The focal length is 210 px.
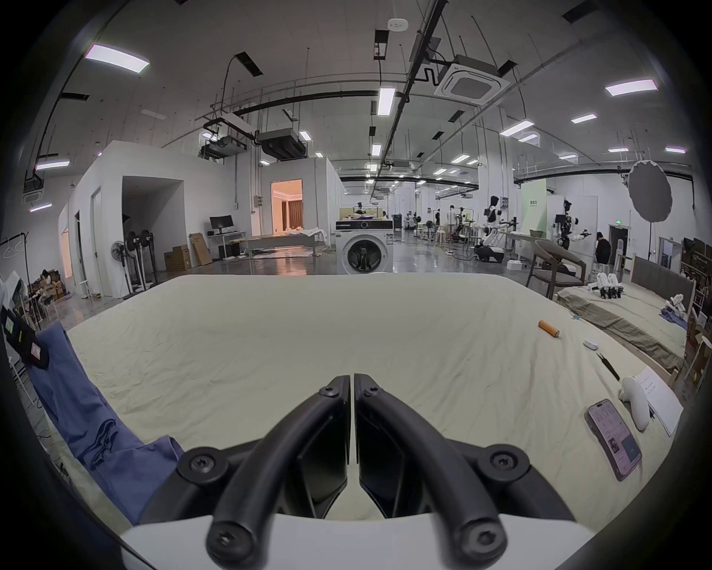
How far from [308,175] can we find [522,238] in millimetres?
6594

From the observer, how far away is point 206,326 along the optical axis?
1.684ft

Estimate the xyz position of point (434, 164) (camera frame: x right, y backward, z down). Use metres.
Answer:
(3.250, -7.484, -5.015)

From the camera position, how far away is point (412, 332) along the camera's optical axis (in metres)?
0.493

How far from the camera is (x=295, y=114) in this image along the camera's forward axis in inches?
238.10

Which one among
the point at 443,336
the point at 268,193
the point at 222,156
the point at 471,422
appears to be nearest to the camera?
the point at 471,422

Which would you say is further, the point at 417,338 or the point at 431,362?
the point at 417,338

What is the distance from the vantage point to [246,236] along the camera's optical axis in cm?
619.4

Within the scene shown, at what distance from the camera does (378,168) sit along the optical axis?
7.577m

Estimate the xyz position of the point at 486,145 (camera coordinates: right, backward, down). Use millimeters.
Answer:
(4355, -5132, -4681)

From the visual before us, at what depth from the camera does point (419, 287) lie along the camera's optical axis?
2.711 feet

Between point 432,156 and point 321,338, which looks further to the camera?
point 432,156

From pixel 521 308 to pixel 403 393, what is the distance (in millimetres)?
578

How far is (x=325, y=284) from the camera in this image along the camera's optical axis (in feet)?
2.930

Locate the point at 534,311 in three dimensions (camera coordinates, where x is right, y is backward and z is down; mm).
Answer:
(605, -547, 89)

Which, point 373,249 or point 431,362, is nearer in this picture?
point 431,362

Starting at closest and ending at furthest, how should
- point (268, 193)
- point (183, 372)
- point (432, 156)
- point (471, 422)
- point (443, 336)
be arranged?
point (471, 422) → point (183, 372) → point (443, 336) → point (268, 193) → point (432, 156)

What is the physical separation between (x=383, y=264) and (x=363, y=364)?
1860mm

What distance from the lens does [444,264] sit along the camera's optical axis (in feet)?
13.748

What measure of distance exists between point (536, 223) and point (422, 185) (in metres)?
4.710

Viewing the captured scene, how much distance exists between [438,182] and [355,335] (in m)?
8.591

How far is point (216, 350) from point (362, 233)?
1851 millimetres

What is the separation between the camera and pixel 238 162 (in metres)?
5.461
